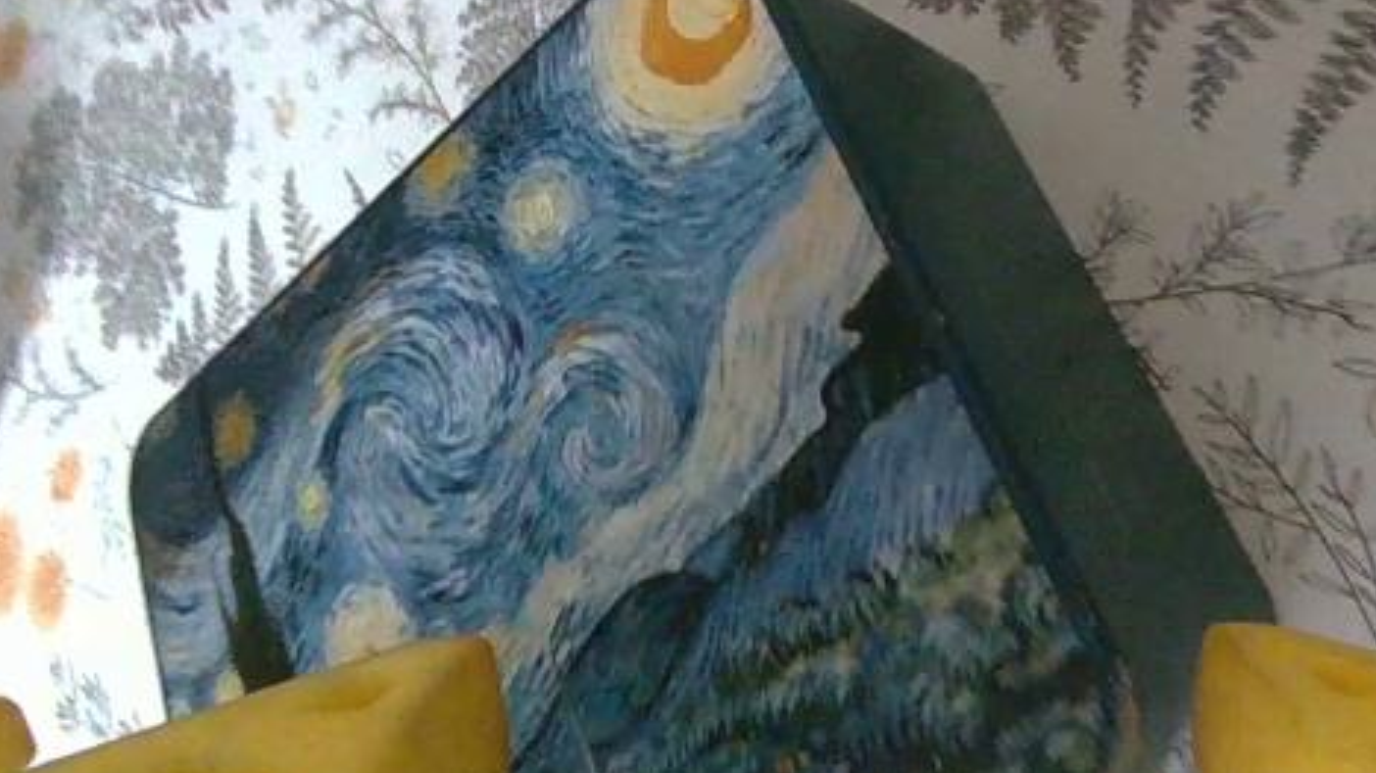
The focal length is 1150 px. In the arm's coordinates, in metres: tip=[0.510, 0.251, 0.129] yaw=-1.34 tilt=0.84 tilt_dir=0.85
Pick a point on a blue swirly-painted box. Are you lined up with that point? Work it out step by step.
Blue swirly-painted box: at (718, 389)
Spot straight below the gripper: (1024, 640)
Error right in the image: about -0.040 m
Error up in the image: about 0.029 m
Image right, in the arm's axes = (cos(yaw), sin(yaw)) = (cos(-1.34), sin(-1.34)) = (0.229, -0.973)
Image up, in the arm's axes = (-sin(yaw), cos(yaw)) = (0.973, 0.229)
Move = error right * image right + error up * image up = -0.040 * (0.229, -0.973) + 0.029 * (0.973, 0.229) = (0.019, 0.046) m
New position = tip + move = (0.510, 0.251) + (0.019, 0.046) = (0.529, 0.297) m
Distance to move = sqrt(0.019^2 + 0.046^2) = 0.050 m
Lined up (within 0.02 m)? 0.050 >= 0.02, so no
